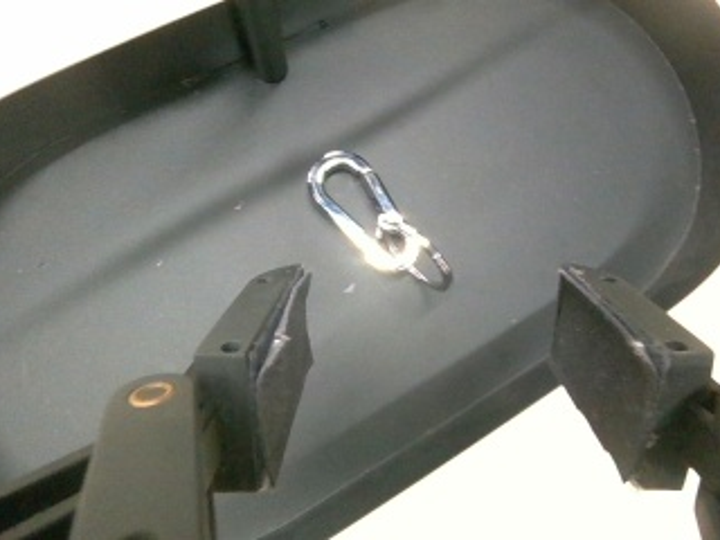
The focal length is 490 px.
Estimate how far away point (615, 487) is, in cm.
17.1
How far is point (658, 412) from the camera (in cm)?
7.2
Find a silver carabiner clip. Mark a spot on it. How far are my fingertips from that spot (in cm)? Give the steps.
Where the fingertips would meet: at (426, 302), depth ≈ 11.4 cm
Silver carabiner clip: at (392, 248), depth ≈ 17.5 cm
Forward = object depth - fingertip depth = 17.5 - 11.4 = 6.1 cm
Right of the fingertips ≈ -0.7 cm
Down from the fingertips ≈ -1.5 cm
Distance = sqrt(forward^2 + right^2 + down^2) = sqrt(6.1^2 + (-0.7)^2 + (-1.5)^2) = 6.3 cm
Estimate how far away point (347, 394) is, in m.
0.17
